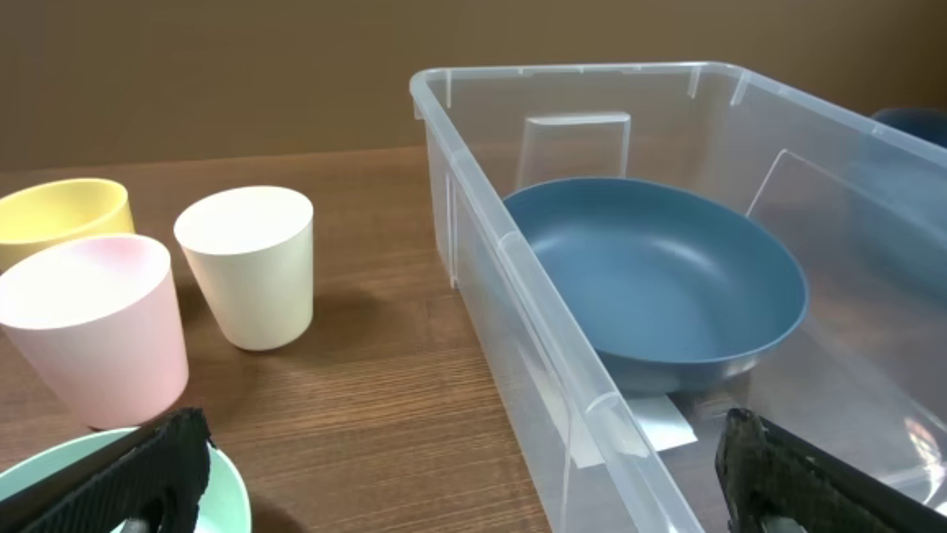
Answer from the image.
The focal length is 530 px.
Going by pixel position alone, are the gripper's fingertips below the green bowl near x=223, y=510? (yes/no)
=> No.
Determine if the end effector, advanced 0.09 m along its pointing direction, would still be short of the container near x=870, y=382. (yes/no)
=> yes
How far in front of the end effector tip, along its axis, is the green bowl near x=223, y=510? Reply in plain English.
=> 0.08 m along the approach axis.
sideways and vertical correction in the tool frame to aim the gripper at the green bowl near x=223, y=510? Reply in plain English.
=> Shift 0.10 m left and 0.12 m down.
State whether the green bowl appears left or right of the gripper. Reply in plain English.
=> Should be left.
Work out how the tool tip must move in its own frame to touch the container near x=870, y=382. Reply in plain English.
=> Move the gripper 0.25 m right, 0.14 m down and 0.18 m forward.
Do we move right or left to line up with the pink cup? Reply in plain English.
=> Left for the pink cup.
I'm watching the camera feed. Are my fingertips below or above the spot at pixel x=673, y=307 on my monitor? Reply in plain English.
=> In the frame, the fingertips are below the spot at pixel x=673, y=307.
